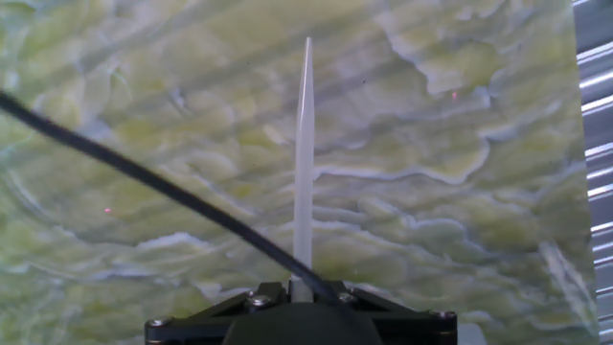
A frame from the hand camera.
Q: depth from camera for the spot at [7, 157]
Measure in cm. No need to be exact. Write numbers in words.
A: thirty-two centimetres
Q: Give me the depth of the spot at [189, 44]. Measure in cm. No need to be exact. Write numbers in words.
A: twenty-eight centimetres
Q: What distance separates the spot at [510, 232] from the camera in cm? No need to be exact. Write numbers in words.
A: thirty-six centimetres
